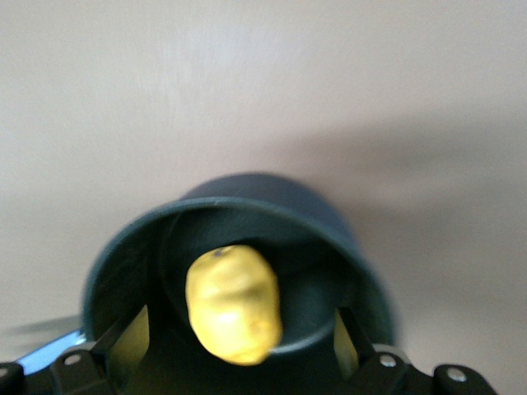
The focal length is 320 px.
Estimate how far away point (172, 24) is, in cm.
20.8
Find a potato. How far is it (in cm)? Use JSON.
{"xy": [234, 303], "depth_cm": 19.0}
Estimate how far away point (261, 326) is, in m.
0.194
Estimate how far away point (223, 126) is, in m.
0.223
